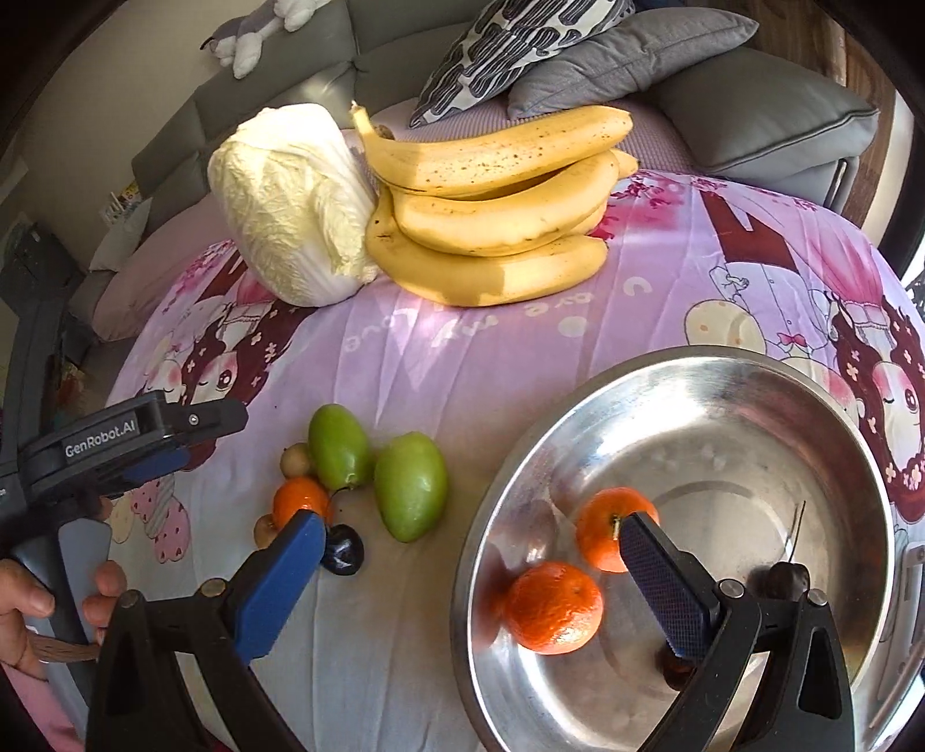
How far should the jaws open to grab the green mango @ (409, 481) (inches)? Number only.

1.4

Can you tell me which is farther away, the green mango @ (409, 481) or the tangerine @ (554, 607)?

green mango

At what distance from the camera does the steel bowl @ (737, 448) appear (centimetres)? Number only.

14.8

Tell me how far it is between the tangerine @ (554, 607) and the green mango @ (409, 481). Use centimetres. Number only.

8.3

